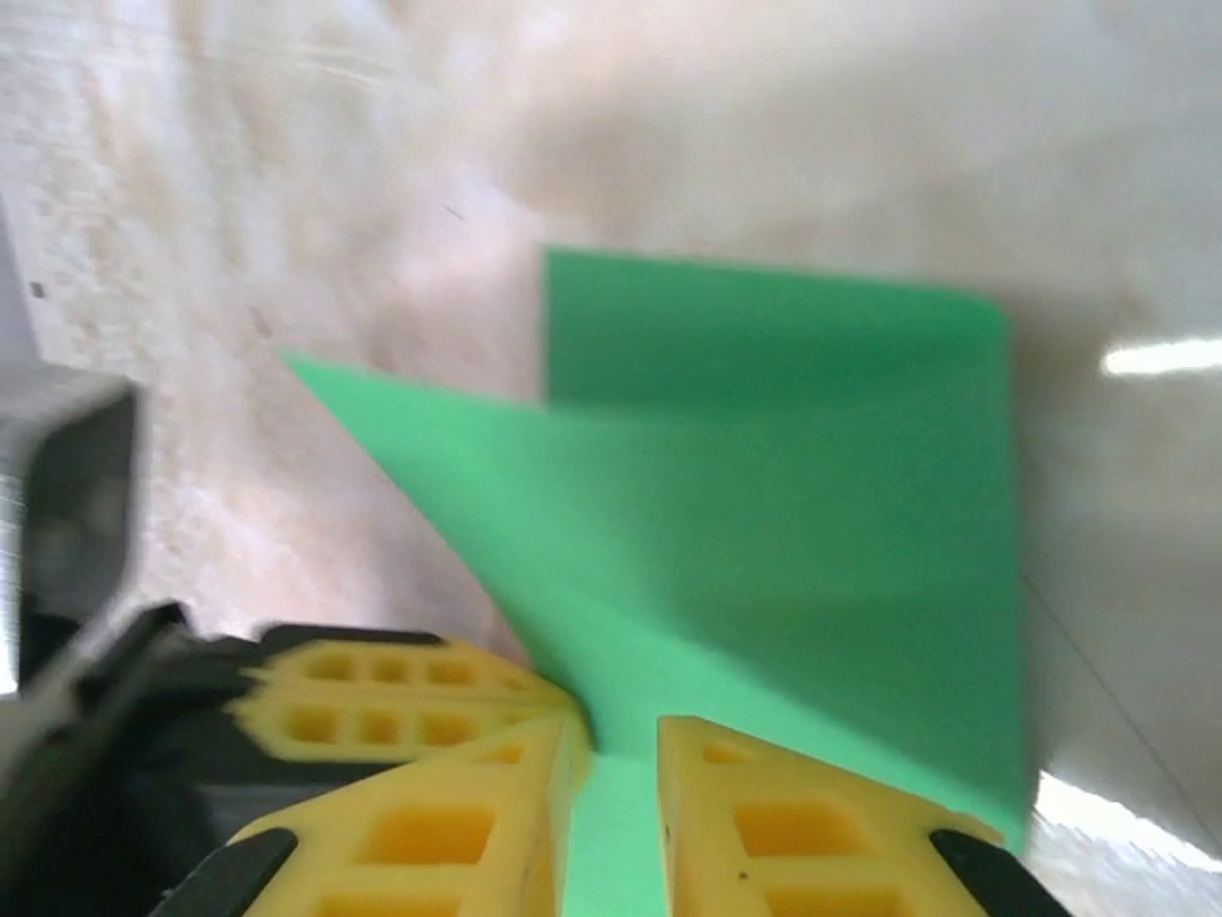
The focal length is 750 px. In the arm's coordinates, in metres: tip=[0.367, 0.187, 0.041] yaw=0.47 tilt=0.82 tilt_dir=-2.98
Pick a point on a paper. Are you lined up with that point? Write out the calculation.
Paper: pixel (802, 497)
Going straight down, the gripper lands at: (772, 659)
Gap right in the image ≈ 0.004 m
Gap up in the image ≈ 0.027 m
Image right, in the arm's axes = (cos(yaw), sin(yaw)) = (cos(0.47), sin(0.47)) = (0.892, 0.453)
Image up, in the arm's axes = (-sin(yaw), cos(yaw)) = (-0.453, 0.892)
Move = gap right · image right + gap up · image up = 0.004 · (0.892, 0.453) + 0.027 · (-0.453, 0.892) = (-0.009, 0.026) m
Goal = tip + move = (0.367, 0.187) + (-0.009, 0.026) = (0.358, 0.213) m
Length of the move = √((-0.009)² + 0.026²) = 0.028 m
Lined up (within 0.02 m)? 0.028 ≥ 0.02, so no
